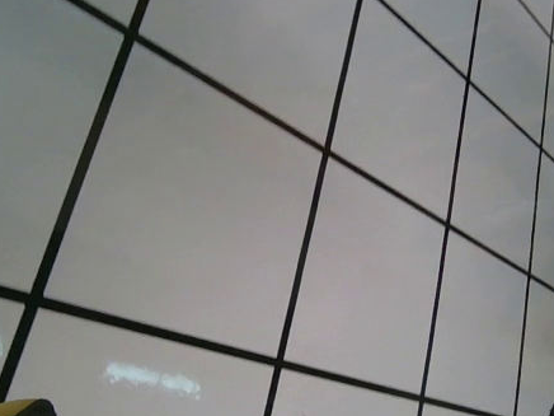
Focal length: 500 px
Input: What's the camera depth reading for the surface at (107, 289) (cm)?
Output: around 17.2 cm
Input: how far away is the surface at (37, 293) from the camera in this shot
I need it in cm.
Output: around 15.9 cm
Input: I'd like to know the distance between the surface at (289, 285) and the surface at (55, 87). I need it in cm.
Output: around 11.7 cm
